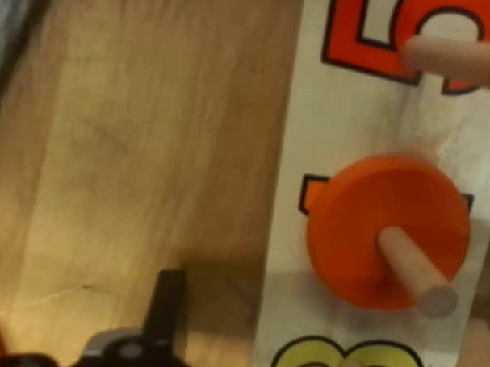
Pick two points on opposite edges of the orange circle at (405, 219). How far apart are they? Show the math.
Physical size ≈ 3.7 cm
Opposite edges: (316, 273), (457, 189)
Size in the image = √((457 − 316)² + (273 − 189)²) = 164 px
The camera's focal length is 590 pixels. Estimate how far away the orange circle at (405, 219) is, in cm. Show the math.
Distance = focal length × physical size ÷ size in the image = 590 × 3.7 ÷ 164 = 13.3 cm
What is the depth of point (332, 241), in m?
0.139
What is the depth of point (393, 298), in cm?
14.3
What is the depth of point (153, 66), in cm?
14.4
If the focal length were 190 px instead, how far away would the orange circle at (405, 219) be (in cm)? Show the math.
Distance = focal length × physical size ÷ size in the image = 190 × 3.7 ÷ 164 = 4.3 cm
